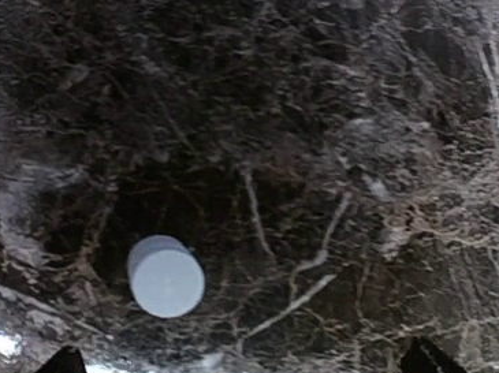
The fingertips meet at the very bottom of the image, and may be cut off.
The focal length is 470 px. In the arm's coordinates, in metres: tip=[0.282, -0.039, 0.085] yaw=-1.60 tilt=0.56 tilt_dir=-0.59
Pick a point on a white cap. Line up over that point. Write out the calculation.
White cap: pixel (167, 278)
Where the gripper would land: (192, 299)
Error right in the picture ≈ -0.008 m
Error up in the picture ≈ 0.009 m
Picture right, in the arm's axes = (cos(yaw), sin(yaw)) = (cos(-1.60), sin(-1.60)) = (-0.029, -1.000)
Picture up, in the arm's axes = (-sin(yaw), cos(yaw)) = (1.000, -0.029)
Move = error right * picture right + error up * picture up = -0.008 * (-0.029, -1.000) + 0.009 * (1.000, -0.029) = (0.009, 0.008) m
Target = tip + move = (0.282, -0.039) + (0.009, 0.008) = (0.291, -0.031) m
Distance to move = sqrt(0.009^2 + 0.008^2) = 0.012 m
Already lined up (within 0.02 m)? 0.012 < 0.02, so yes
